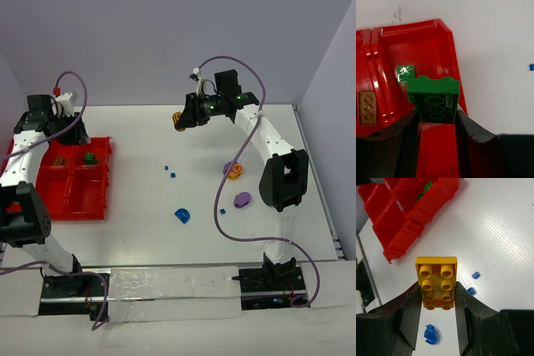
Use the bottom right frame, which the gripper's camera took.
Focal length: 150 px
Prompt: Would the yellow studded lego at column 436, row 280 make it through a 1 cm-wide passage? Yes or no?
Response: No.

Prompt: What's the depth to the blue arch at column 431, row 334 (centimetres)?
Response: About 39.0 cm.

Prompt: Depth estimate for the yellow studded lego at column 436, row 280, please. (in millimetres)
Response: About 119 mm.

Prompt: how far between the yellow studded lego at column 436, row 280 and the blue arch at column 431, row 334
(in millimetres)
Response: About 323 mm.

